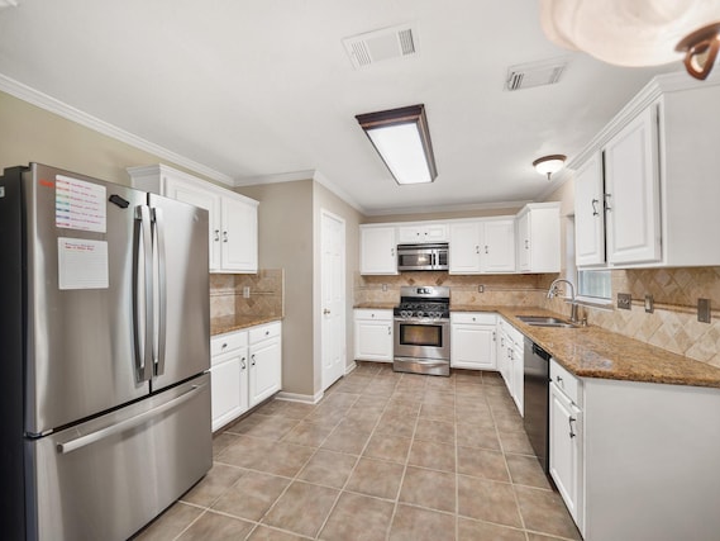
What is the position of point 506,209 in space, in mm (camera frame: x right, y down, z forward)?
(2209, -912, 4390)

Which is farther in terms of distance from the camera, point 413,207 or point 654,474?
point 413,207

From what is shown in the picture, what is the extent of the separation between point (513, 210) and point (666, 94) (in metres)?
3.18

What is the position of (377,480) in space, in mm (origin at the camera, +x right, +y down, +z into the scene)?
(123, 1399, 1987)

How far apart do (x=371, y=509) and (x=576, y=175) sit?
2.64 meters

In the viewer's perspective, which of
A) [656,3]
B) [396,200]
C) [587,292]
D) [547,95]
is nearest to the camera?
[656,3]

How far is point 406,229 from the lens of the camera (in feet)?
15.1

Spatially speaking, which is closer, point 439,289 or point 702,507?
point 702,507

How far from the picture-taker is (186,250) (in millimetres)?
1898

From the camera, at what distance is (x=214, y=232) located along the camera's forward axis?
9.09 feet

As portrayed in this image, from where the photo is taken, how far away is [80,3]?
1.27 m

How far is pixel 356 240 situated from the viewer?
4.66 metres

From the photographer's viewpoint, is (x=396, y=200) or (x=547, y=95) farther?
(x=396, y=200)

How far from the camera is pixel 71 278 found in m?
1.35

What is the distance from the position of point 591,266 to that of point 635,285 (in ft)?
1.32

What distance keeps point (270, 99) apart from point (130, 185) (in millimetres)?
1374

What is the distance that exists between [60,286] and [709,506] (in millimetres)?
2950

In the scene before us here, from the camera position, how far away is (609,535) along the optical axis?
1.36 m

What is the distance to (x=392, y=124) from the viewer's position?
203 centimetres

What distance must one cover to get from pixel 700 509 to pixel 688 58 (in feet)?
5.96

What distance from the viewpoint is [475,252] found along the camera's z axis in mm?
4316

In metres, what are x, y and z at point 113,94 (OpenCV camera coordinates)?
(-1.49, -1.07, 1.87)

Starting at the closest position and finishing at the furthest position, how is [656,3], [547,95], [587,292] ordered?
[656,3] < [547,95] < [587,292]
